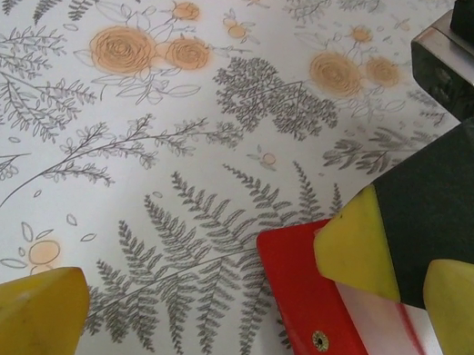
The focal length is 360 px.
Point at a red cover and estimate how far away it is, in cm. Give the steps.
Position in the image: (311, 305)
Edges: (281, 312), (340, 294)
Size in the image = √((340 - 281)² + (312 - 294)²) = 62 px
Physical size ≈ 2.9 cm
Distance = focal length × physical size / size in the image = 360 × 2.9 / 62 = 16.8 cm
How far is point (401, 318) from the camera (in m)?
0.15
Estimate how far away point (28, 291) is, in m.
0.08
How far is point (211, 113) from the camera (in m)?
0.22
